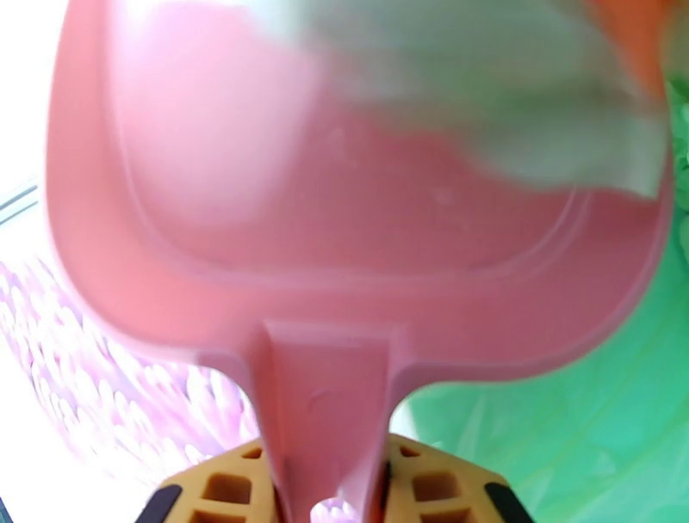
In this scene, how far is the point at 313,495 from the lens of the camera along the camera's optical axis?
6.7 cm

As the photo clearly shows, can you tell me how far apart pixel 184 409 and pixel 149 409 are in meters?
0.046

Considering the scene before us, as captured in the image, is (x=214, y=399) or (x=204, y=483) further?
(x=214, y=399)

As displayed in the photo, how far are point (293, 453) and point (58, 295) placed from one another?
1.449ft

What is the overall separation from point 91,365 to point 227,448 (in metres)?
0.191

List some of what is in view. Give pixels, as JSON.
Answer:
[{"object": "pink dustpan", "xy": [344, 242]}, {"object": "paper scraps", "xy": [517, 113]}]

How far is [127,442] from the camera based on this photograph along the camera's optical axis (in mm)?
335

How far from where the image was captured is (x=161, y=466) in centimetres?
33.5

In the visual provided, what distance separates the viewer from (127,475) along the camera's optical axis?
1.068 feet

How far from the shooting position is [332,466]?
0.213 feet

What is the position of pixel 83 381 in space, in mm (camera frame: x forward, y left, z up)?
(339, 305, -135)

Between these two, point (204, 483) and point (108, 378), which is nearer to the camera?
point (204, 483)

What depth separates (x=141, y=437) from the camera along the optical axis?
0.338m

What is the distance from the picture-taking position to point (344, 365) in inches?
2.46

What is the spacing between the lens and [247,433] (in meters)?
0.351

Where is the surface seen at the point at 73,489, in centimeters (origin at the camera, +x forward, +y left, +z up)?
(30.3, 34.9, -29.2)

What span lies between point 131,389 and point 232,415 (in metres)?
0.125
